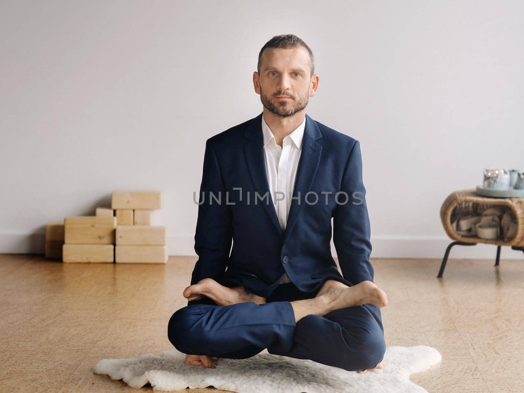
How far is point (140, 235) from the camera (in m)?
3.95
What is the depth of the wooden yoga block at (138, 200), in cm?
407.0
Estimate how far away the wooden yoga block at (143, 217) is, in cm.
407.0
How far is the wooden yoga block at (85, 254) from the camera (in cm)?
393.4
